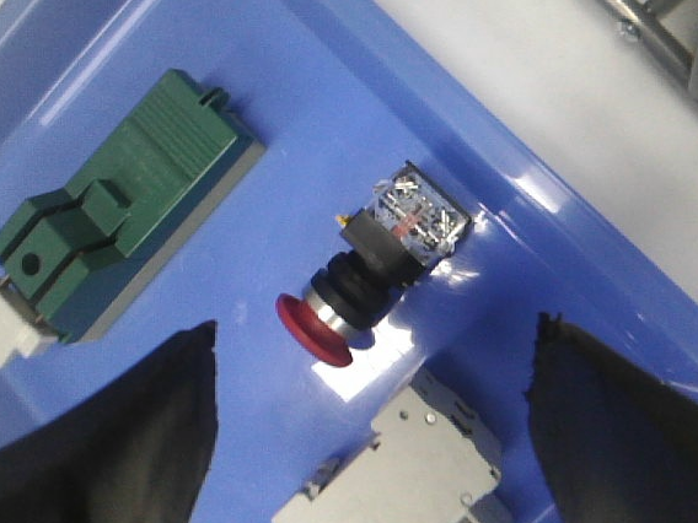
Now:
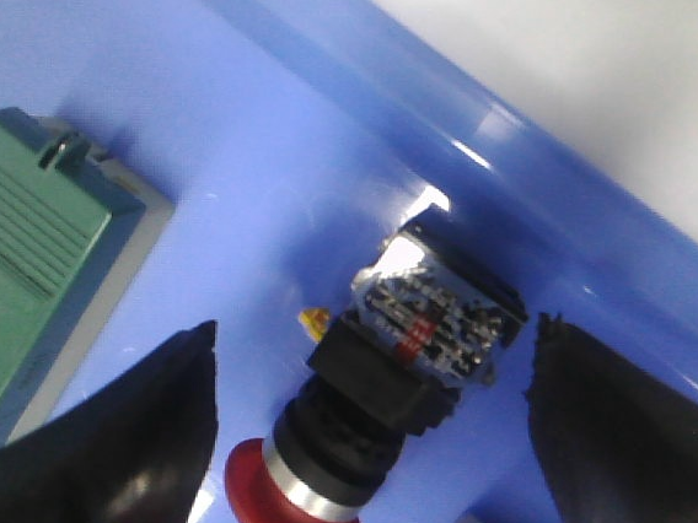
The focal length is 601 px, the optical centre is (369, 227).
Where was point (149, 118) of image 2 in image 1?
[260, 91]
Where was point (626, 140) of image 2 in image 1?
[551, 138]
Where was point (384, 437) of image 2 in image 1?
[378, 286]
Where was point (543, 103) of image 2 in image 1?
[504, 110]
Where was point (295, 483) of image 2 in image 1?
[323, 305]
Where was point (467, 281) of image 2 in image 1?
[440, 195]
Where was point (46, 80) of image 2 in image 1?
[199, 60]
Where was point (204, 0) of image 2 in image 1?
[308, 24]
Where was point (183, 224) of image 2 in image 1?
[270, 159]
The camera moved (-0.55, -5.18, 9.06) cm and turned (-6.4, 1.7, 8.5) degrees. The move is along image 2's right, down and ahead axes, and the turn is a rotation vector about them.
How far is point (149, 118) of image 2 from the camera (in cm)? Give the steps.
Match in image 1: (260, 91)
Lens distortion: small
With the camera's turn undone = (260, 91) rotated by (6.4, -1.7, -8.5) degrees = (213, 37)
Disparity in y = 37 - 118 = -81 px
Pixels from centre = 37 - 227 = -190 px
Depth = (focal length * move down - pixels from centre * move ahead) / disparity = (601 * (-5.18) - (-190) * 9.06) / (-81) = (-3113.18 - (-1721.4)) / (-81) = -1391.78 / (-81) = 17.2 cm
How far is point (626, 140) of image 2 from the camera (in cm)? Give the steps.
Match in image 1: (551, 138)
Lens distortion: small
With the camera's turn undone = (551, 138) rotated by (6.4, -1.7, -8.5) degrees = (516, 44)
Disparity in x = 516 - 626 = -110 px
Pixels from centre = 516 - 369 = 147 px
Depth = (focal length * move right - pixels from centre * move ahead) / disparity = (601 * (-0.55) - 147 * 9.06) / (-110) = (-330.55 - 1331.82) / (-110) = -1662.37 / (-110) = 15.1 cm
